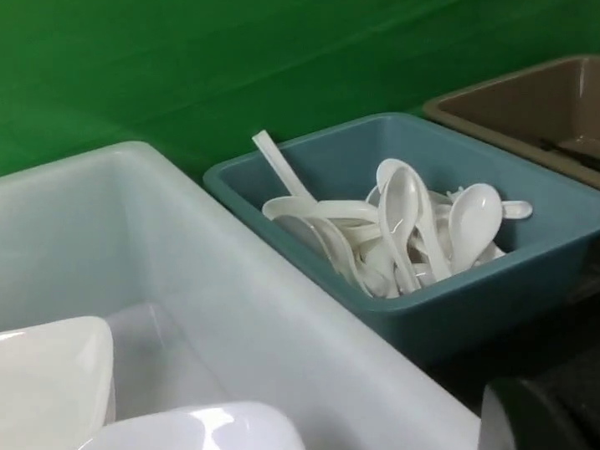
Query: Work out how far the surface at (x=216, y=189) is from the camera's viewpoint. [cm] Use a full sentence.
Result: The picture puts the surface at (x=216, y=189) at a depth of 67.9 cm.
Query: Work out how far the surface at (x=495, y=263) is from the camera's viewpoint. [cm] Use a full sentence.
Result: The picture puts the surface at (x=495, y=263) at a depth of 51.3 cm.
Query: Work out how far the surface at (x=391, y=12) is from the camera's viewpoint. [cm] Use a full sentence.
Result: The picture puts the surface at (x=391, y=12) at a depth of 75.5 cm.
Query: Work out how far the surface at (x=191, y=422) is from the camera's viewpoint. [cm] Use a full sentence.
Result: The picture puts the surface at (x=191, y=422) at a depth of 37.4 cm.
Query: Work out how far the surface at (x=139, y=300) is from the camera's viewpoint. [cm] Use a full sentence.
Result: The picture puts the surface at (x=139, y=300) at a depth of 67.9 cm.
